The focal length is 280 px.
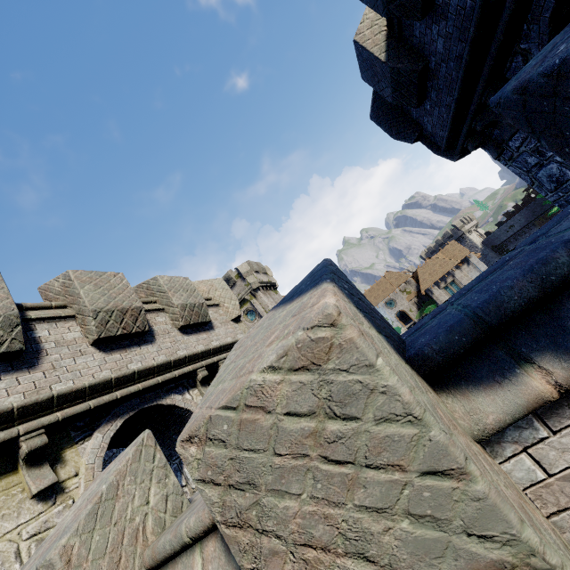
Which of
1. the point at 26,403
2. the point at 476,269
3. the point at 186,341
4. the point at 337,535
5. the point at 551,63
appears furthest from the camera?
the point at 476,269

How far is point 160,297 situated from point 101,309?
233cm

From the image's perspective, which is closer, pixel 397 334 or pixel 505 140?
pixel 397 334

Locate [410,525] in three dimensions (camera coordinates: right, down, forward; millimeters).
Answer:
(536, 1031, 1220)

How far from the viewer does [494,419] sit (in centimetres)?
146

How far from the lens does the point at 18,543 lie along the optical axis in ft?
12.7

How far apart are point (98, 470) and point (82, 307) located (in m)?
3.22

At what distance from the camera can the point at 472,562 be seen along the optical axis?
3.70 feet

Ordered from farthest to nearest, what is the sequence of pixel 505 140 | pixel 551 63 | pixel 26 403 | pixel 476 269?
pixel 476 269 > pixel 505 140 > pixel 26 403 > pixel 551 63

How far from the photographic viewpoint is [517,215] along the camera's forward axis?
55.5 metres

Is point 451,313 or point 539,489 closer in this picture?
point 539,489

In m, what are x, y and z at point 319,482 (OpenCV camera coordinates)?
(0.17, 0.96, 1.38)

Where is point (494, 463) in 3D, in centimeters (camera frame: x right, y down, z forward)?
(108, 92, 147)

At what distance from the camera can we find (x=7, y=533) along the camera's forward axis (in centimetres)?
388

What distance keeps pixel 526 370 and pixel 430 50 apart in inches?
267

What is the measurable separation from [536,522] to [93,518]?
327cm

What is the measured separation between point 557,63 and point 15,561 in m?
7.32

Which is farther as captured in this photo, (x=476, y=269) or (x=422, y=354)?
(x=476, y=269)

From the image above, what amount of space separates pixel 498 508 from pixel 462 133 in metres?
8.42

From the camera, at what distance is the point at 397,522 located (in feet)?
4.07

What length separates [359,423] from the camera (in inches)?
51.6

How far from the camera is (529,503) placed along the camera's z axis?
1398 millimetres

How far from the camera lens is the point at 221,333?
990cm
